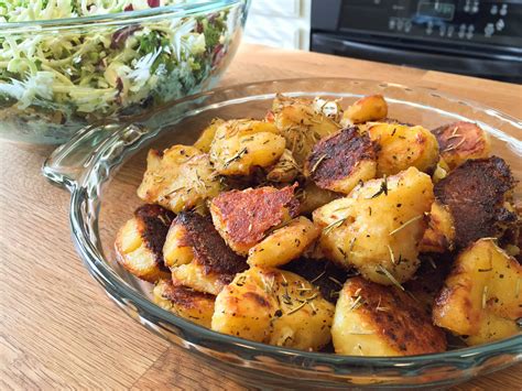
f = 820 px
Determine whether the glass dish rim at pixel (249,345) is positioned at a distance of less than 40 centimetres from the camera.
Yes
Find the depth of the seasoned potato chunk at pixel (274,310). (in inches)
About 14.8 inches
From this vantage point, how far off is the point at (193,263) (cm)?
About 40.8 centimetres
